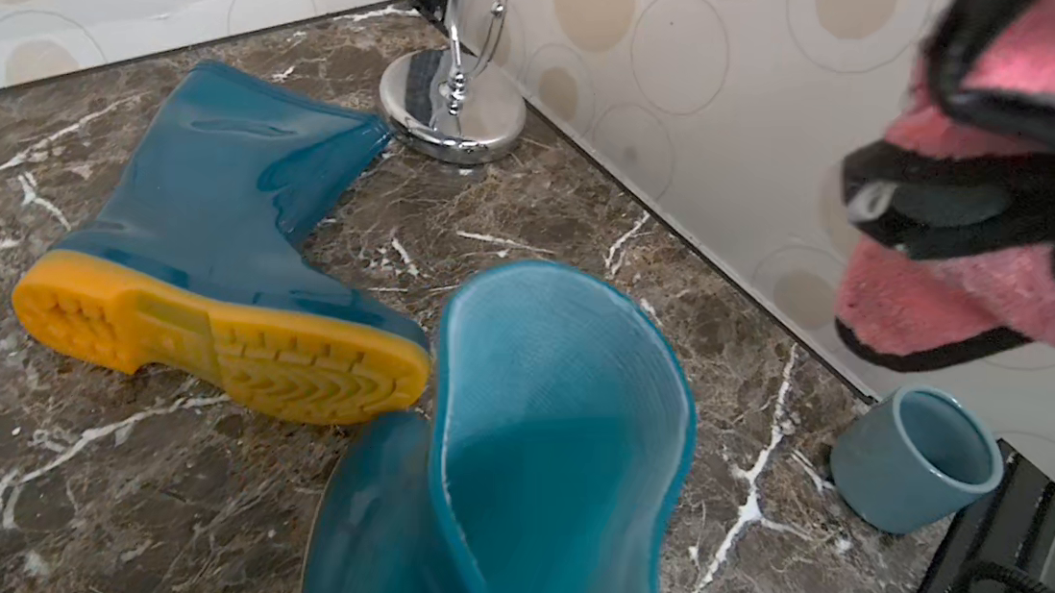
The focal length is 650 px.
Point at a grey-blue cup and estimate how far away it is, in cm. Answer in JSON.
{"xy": [913, 462], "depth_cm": 41.0}
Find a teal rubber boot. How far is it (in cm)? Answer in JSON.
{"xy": [183, 282], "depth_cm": 37.0}
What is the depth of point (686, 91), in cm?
62.3
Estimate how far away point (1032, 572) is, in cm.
46.4
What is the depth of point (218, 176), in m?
0.46
